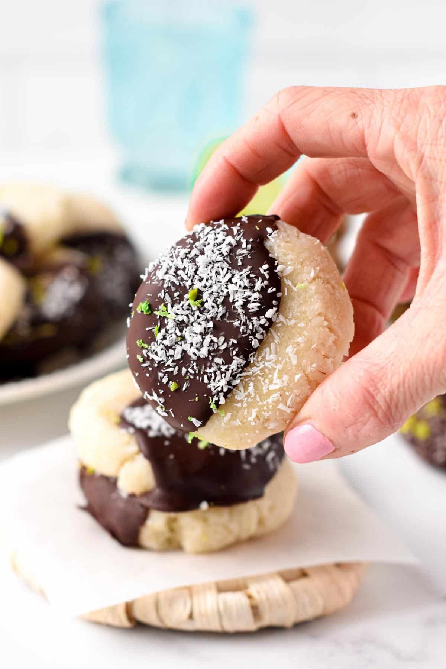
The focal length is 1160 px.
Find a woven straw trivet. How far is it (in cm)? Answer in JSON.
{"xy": [234, 601], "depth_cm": 31.6}
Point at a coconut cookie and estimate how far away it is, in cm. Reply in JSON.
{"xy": [237, 328], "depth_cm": 27.5}
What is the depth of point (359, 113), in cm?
27.4
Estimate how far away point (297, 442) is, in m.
0.266
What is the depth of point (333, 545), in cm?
34.2
